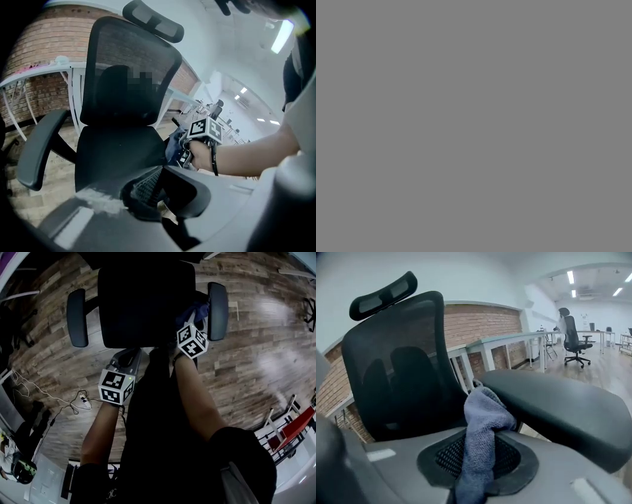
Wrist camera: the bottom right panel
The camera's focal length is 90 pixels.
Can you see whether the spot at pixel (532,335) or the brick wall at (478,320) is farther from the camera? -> The brick wall at (478,320)
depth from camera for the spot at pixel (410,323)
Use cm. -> Around 26.8 cm
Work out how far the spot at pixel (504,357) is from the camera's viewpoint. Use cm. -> Around 176.3 cm
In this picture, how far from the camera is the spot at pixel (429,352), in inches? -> Around 11.1 in
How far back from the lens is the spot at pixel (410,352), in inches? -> Around 10.5 in
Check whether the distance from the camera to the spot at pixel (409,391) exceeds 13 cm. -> Yes
